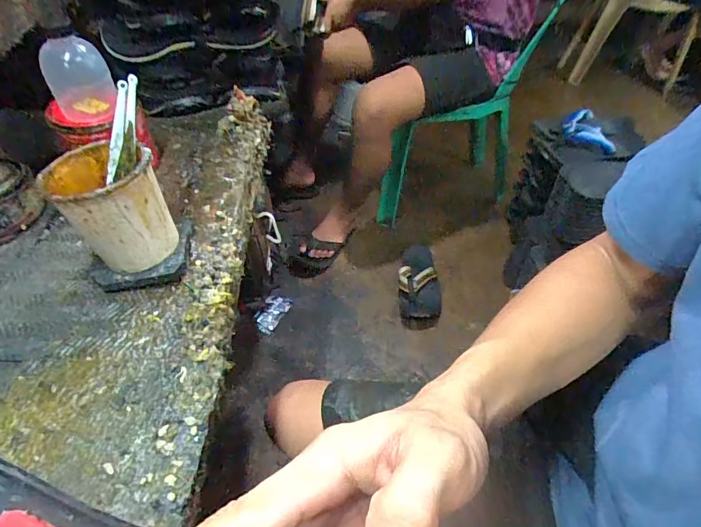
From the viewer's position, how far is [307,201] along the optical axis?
5.168 feet

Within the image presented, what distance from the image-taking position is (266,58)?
0.735 m

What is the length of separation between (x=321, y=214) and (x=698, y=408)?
57.82 inches

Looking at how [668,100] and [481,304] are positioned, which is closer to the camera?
[481,304]

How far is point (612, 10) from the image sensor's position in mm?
2094

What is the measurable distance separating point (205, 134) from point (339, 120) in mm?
1156

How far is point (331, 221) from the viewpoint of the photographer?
53.30 inches

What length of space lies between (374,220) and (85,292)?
1.132m

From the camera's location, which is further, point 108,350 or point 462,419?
point 108,350

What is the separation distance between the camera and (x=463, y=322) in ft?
3.772

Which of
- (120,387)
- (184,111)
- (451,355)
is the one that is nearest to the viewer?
(120,387)

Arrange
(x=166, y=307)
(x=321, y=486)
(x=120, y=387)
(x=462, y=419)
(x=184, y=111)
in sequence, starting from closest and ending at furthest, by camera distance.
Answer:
1. (x=321, y=486)
2. (x=462, y=419)
3. (x=120, y=387)
4. (x=166, y=307)
5. (x=184, y=111)

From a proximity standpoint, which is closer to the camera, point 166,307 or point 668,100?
point 166,307

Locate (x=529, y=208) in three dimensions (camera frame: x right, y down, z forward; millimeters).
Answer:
(519, -160, 1215)

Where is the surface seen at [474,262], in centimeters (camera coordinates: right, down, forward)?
(38.6, -0.3, 130.2)

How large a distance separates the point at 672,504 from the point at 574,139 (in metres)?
1.106

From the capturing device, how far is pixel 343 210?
4.700 ft

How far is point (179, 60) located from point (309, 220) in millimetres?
892

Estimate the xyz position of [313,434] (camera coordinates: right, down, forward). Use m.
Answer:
(-0.045, 0.209, 0.511)

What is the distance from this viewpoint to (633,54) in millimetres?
2090

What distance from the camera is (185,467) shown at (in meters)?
0.319

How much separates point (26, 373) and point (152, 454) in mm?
149

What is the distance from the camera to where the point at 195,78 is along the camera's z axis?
2.208ft
